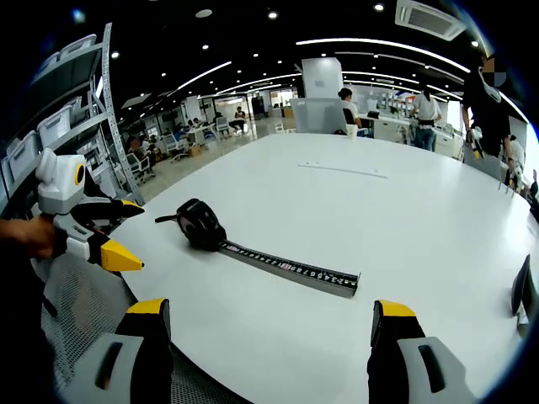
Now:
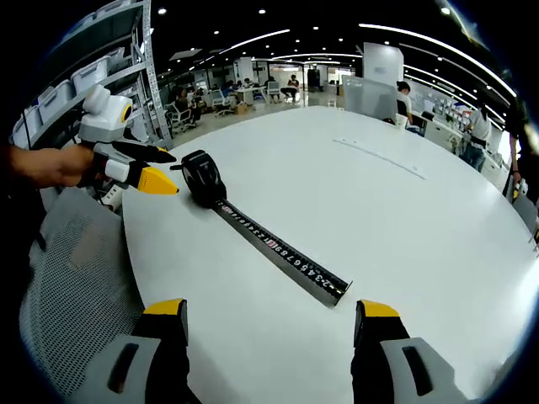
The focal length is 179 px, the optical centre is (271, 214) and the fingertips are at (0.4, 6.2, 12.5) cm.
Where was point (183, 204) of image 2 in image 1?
[186, 253]
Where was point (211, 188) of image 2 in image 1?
[212, 233]
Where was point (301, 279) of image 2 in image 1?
[319, 284]
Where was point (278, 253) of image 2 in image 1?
[294, 272]
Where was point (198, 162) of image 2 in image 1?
[197, 210]
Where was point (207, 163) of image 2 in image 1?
[206, 210]
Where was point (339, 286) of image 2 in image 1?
[352, 279]
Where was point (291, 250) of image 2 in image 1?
[304, 266]
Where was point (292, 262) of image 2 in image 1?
[309, 274]
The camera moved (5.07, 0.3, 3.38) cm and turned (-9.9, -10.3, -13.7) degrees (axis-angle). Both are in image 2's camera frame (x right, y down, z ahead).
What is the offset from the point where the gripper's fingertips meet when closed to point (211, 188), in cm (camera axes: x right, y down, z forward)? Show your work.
Same point in image 1: (212, 233)
Lens distortion: small
With the camera's turn undone = (212, 233) rotated by (9.9, 10.3, 13.7) degrees = (247, 192)
Shift in x = 247 − 211 = 36 px
Pixels from centre = 247 − 271 = -24 px
Depth = (focal length × move right − pixels from centre × move ahead) ÷ shift = (179 × 5.07 − (-24) × 3.38) ÷ 36 = (907.53 − (-81.12)) ÷ 36 = 988.65 ÷ 36 = 27.5 cm
Right of the camera ≈ -9.6 cm
Down from the camera ≈ -4.1 cm
From the fingertips = (right, down, depth) − fingertips = (-9.6, -4.1, 27.5) − (0.4, 6.2, 12.5) = (-10.0, -10.3, 15.0) cm
Is that point where the fingertips would close? no
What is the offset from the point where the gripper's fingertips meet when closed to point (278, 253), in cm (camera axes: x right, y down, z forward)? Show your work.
Same point in image 1: (294, 272)
Lens distortion: small
With the camera's turn undone = (294, 272) rotated by (9.9, 10.3, 13.7) degrees = (315, 248)
Shift in x = 315 − 278 = 37 px
Pixels from centre = 315 − 271 = 44 px
Depth = (focal length × move right − pixels from centre × move ahead) ÷ shift = (179 × 5.07 − 44 × 3.38) ÷ 37 = (907.53 − 148.72) ÷ 37 = 758.81 ÷ 37 = 20.5 cm
Right of the camera = (x − centre x) × depth ÷ focal length = (278 − 271) × 20.5 ÷ 179 = 0.8 cm
Down from the camera = (y − centre y) × depth ÷ focal length = (253 − 214) × 20.5 ÷ 179 = 4.5 cm
From the fingertips = (right, down, depth) − fingertips = (0.8, 4.5, 20.5) − (0.4, 6.2, 12.5) = (0.4, -1.7, 8.0) cm
Is that point where the fingertips would close? no
